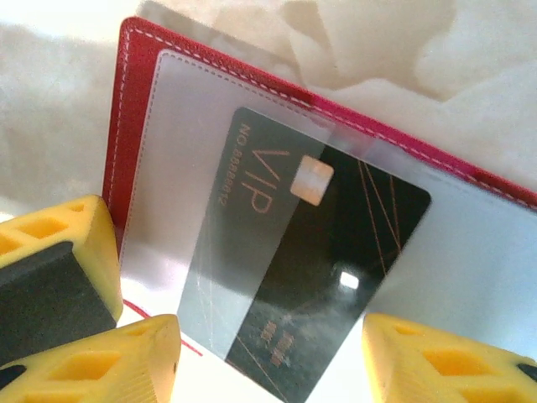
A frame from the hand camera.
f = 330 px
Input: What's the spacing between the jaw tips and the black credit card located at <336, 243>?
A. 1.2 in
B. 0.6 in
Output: A
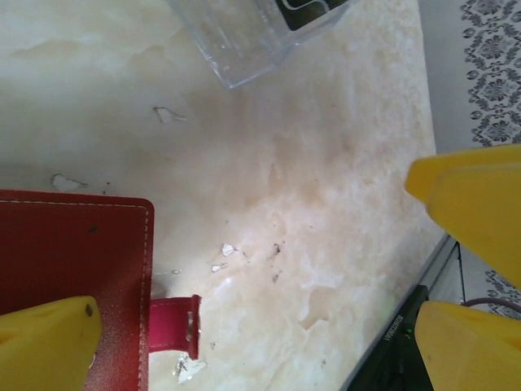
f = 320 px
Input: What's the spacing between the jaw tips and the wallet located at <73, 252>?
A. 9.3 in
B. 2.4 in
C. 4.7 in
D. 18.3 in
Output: B
